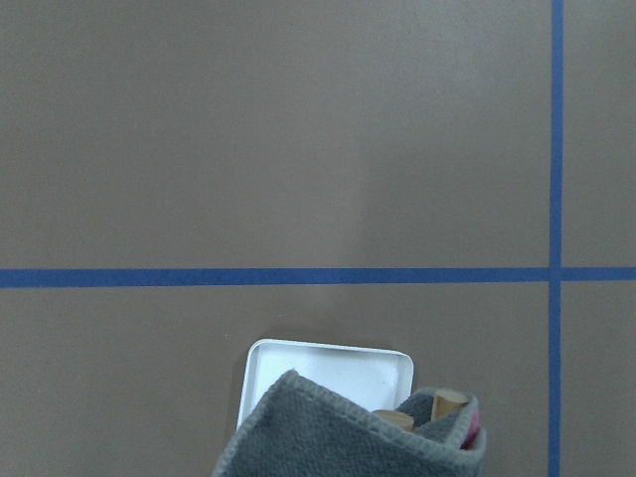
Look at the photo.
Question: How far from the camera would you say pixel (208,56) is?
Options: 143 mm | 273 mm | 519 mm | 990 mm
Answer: 273 mm

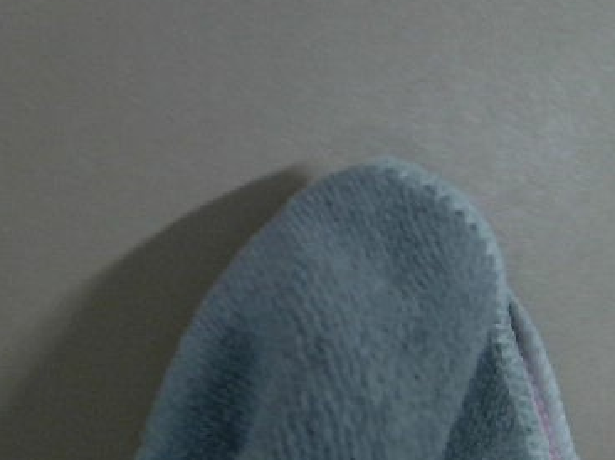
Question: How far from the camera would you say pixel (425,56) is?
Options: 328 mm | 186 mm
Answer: 186 mm

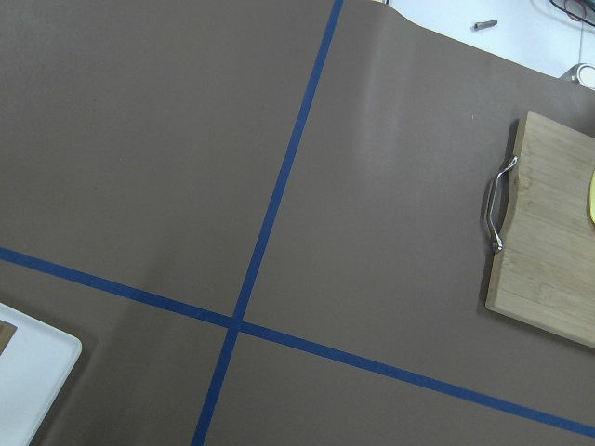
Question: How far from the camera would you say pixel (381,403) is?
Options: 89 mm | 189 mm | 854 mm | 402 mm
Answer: 402 mm

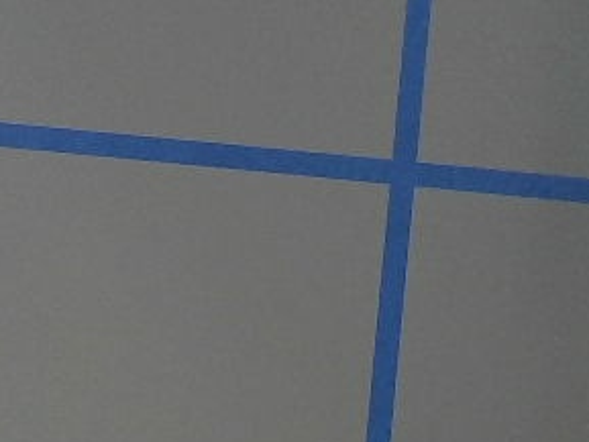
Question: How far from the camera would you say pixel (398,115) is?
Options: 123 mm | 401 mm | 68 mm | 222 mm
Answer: 401 mm

